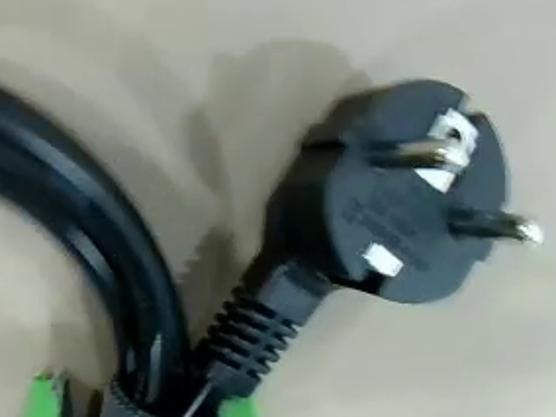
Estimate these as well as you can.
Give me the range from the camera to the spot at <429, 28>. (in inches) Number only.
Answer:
5.7
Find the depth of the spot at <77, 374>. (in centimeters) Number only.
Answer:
14.8
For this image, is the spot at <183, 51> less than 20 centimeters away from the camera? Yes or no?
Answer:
yes
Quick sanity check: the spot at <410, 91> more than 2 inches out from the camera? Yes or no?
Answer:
yes
